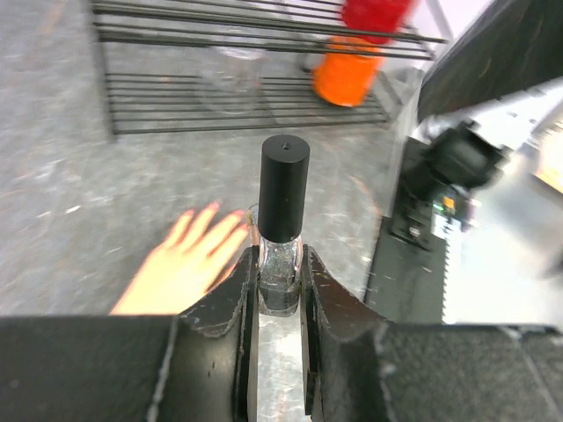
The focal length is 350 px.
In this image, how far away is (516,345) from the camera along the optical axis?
33 mm

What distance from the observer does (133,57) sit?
1.623ft

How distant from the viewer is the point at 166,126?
0.46 metres

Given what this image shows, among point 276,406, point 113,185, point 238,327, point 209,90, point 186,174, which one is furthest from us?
point 209,90

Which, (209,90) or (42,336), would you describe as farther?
(209,90)

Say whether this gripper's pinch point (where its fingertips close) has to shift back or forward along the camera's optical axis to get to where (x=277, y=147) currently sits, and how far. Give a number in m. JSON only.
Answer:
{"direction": "back", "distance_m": 0.047}

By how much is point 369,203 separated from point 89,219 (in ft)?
1.20

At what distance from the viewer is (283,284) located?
12.1 cm

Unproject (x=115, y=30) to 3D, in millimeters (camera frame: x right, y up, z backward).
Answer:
(-253, 270, -506)

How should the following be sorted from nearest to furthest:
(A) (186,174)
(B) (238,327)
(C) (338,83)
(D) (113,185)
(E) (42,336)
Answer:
(E) (42,336)
(B) (238,327)
(D) (113,185)
(A) (186,174)
(C) (338,83)

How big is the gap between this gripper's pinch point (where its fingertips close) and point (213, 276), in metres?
0.23

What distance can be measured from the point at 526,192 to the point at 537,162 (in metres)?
0.09

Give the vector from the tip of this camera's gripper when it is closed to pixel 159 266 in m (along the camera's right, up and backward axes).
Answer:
(-0.125, -0.036, -0.193)

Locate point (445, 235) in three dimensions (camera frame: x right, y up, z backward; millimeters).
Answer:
(242, -35, -522)

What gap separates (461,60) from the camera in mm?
88

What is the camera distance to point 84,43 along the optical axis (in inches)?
18.96

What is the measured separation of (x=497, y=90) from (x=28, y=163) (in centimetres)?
45.4

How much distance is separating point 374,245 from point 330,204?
0.08m

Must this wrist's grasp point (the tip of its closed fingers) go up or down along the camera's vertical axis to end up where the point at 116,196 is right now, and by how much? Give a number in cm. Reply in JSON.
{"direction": "up", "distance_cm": 3.7}

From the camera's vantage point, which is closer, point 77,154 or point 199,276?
point 199,276

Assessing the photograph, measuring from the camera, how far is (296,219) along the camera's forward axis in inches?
4.56

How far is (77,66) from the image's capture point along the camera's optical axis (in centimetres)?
46.1

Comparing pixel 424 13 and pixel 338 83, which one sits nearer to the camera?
pixel 338 83

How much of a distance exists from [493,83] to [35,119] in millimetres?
484

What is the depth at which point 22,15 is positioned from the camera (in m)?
0.47

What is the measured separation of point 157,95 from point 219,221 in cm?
20.6

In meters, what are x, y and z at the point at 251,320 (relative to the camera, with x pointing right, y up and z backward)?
(-0.011, -0.034, -0.109)
